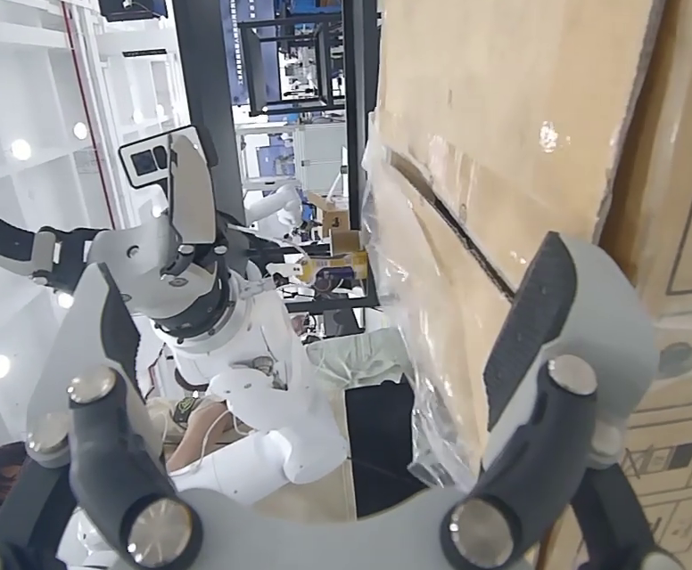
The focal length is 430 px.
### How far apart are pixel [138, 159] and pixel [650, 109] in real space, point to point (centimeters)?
Roughly 31.4 centimeters in a straight line.

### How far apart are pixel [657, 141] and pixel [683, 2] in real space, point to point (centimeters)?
Roughly 3.0 centimeters in a straight line.

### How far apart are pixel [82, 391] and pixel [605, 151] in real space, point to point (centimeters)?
Roughly 12.4 centimeters in a straight line.

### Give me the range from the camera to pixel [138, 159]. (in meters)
Depth: 0.307 meters.

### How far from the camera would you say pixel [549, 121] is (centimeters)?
12.5 centimeters or so.

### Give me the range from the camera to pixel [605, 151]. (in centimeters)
About 10.4 centimeters from the camera.

